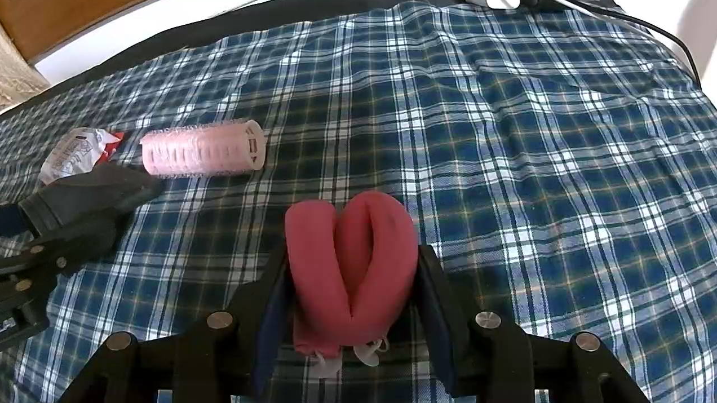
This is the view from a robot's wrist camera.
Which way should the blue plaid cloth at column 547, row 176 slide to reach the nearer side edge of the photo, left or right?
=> right
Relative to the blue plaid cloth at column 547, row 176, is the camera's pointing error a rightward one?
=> no
